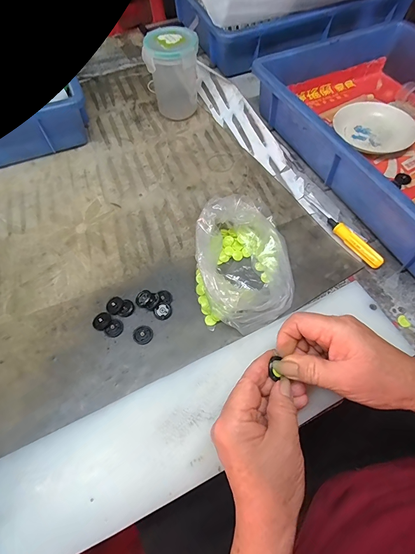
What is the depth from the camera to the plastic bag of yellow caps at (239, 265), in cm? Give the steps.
Edge pixels: (242, 196), (243, 335)
Real size parallel to the image plane ≈ 15.5 cm
Apparent size = √((243 - 242)² + (335 - 196)²) = 139 px
Focal length ≈ 310 px
Distance from the camera = focal length · real size / apparent size = 310 · 15.5 / 139 = 34.6 cm
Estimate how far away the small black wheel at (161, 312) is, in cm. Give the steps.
Edge pixels: (153, 312), (172, 312)
Real size parallel to the image plane ≈ 2.1 cm
Apparent size = 172 - 153 = 19 px
Distance from the camera = focal length · real size / apparent size = 310 · 2.1 / 19 = 34.3 cm
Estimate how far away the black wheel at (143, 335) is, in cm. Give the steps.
Edge pixels: (132, 335), (153, 335)
Real size parallel to the image plane ≈ 2.2 cm
Apparent size = 153 - 132 = 21 px
Distance from the camera = focal length · real size / apparent size = 310 · 2.2 / 21 = 32.5 cm
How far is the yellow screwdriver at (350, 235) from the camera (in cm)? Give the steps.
Edge pixels: (308, 199), (381, 266)
Real size parallel to the image plane ≈ 12.5 cm
Apparent size = √((381 - 308)² + (266 - 199)²) = 99 px
Distance from the camera = focal length · real size / apparent size = 310 · 12.5 / 99 = 39.1 cm
